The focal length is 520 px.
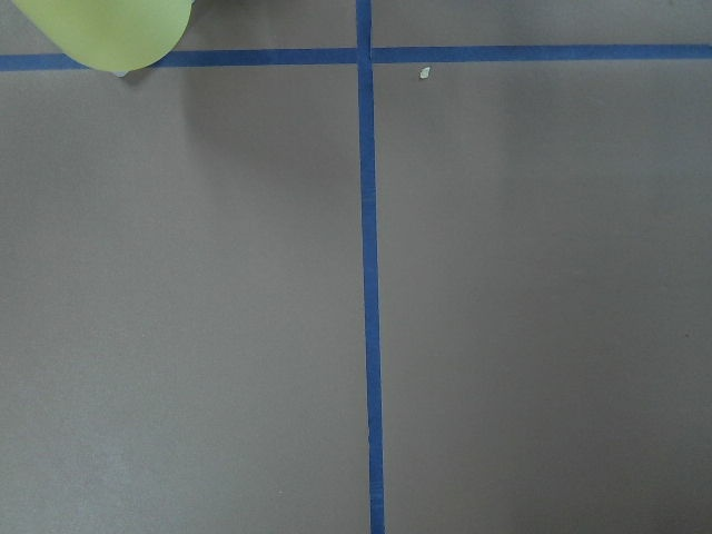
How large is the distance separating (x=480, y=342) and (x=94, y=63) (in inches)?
11.08

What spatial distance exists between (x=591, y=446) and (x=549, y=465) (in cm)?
3.3

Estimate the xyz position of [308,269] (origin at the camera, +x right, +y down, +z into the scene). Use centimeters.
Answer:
(-3.2, 0.0, 34.8)

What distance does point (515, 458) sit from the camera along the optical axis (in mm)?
369

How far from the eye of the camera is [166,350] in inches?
13.73

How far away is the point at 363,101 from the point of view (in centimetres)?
33.8

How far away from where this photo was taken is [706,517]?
382 mm

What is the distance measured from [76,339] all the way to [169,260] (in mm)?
82

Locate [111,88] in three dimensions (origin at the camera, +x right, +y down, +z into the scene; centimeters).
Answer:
(-15.6, -11.6, 32.9)

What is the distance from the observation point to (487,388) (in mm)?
363

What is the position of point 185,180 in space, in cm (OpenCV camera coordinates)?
(-11.2, -5.8, 33.8)

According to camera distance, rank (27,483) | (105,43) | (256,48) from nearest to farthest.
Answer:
(105,43) < (256,48) < (27,483)

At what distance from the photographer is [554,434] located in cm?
36.9

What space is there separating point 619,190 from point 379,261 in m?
0.17

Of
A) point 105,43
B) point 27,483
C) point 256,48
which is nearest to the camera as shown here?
point 105,43

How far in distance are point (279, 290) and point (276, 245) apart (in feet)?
0.10

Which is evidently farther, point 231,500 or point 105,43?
point 231,500

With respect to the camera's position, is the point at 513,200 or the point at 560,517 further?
the point at 560,517

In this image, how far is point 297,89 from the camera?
1.099ft

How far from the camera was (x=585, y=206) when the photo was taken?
1.155ft

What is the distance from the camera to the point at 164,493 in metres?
0.36

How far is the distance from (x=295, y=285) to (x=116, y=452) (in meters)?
0.17
